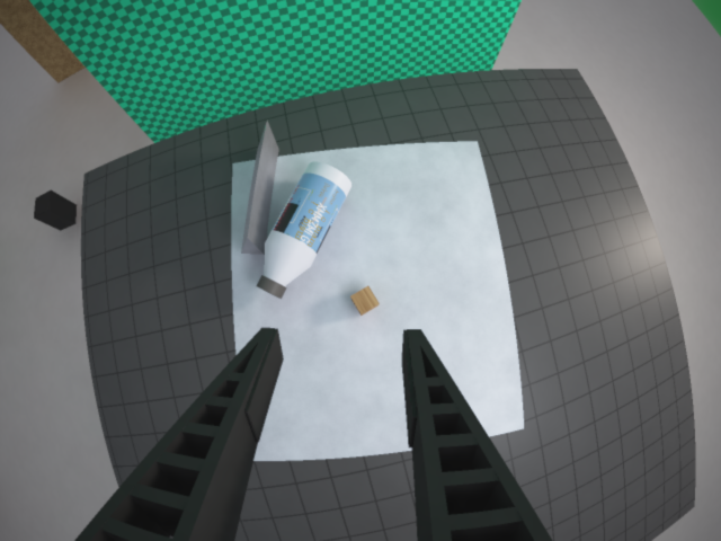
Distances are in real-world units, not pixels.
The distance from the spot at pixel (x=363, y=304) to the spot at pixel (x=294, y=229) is 10 cm.
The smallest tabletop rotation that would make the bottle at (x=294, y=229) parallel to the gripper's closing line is 65°.
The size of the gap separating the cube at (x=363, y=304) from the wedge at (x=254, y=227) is 11 cm.
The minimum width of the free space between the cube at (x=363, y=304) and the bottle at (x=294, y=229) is 5 cm.
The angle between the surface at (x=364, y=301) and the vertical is 90°.
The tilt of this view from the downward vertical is 12°.
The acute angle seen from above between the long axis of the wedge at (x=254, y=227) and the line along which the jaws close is 88°.
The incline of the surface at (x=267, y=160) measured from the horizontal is 90°.
